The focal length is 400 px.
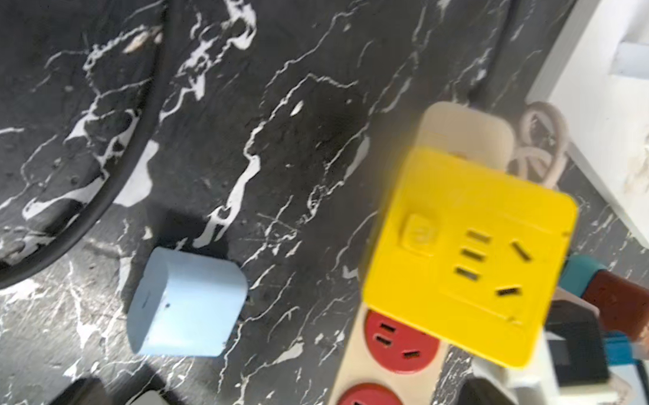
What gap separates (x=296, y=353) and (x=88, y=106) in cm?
19.2

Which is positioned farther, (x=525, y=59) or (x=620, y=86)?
(x=620, y=86)

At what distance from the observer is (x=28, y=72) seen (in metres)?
0.129

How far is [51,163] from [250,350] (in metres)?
0.151

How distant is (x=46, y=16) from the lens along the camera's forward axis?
126 millimetres

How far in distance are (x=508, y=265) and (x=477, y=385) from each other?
6.0cm

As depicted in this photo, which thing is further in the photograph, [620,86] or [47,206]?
[620,86]

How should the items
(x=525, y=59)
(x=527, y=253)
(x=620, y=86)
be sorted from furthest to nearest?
1. (x=620, y=86)
2. (x=525, y=59)
3. (x=527, y=253)

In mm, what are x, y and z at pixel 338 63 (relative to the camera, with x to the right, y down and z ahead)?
(6, -68, 205)

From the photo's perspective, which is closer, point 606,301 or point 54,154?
point 54,154

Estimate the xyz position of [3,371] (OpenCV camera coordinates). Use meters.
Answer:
(-0.139, 0.068, 0.162)

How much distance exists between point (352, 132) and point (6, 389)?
203 mm

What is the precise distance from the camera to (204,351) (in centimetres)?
18.7

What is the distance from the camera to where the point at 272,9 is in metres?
0.173

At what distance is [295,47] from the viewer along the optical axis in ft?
0.612

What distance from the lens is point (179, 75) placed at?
0.160 m

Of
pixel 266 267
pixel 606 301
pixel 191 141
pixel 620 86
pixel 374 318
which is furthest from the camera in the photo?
pixel 606 301

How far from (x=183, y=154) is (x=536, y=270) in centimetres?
14.4

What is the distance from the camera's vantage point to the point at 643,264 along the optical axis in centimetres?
67.3

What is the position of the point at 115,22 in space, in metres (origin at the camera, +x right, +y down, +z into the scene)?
(-0.080, -0.064, 0.139)

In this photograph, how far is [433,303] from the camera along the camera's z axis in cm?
14.4

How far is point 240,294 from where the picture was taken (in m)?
0.187

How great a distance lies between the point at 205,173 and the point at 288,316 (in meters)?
0.110
